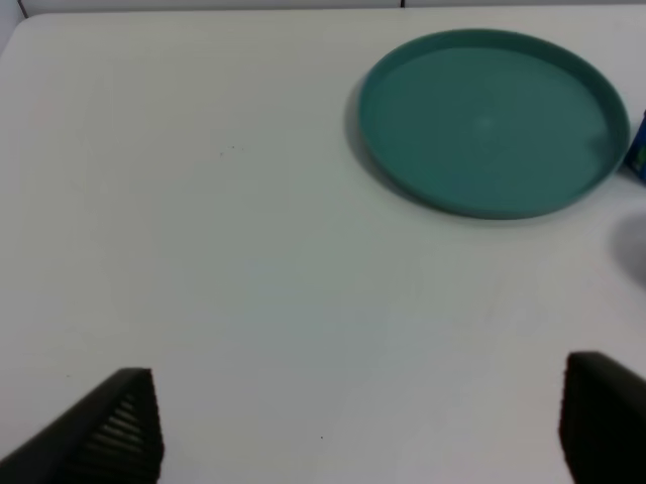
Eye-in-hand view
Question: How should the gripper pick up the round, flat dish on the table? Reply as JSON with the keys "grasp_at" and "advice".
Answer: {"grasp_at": "rim", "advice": "Pinch the edge with one finger on each side of the rim, then lift slowly and keep it level."}

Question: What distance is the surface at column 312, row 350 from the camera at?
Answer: 35.6 centimetres

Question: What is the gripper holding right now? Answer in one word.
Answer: Nothing

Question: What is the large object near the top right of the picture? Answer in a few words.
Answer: A round green plate

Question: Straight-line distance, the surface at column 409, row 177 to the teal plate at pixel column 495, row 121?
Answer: 9.4 centimetres

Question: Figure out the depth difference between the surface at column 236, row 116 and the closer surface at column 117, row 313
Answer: 12.1 centimetres

